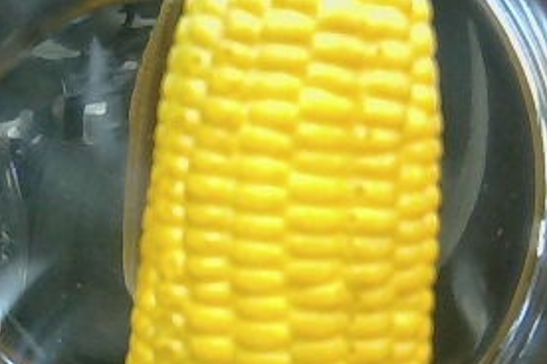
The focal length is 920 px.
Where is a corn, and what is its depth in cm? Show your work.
Location: (278, 361)
Opposite edges: (152, 175), (439, 195)
Apparent size = √((439 − 152)² + (195 − 175)²) = 288 px
Real size ≈ 4.2 cm
Distance = focal length × real size ÷ apparent size = 920 × 4.2 ÷ 288 = 13.4 cm
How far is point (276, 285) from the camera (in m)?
0.13
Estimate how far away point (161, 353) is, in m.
0.14
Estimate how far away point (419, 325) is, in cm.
13.5
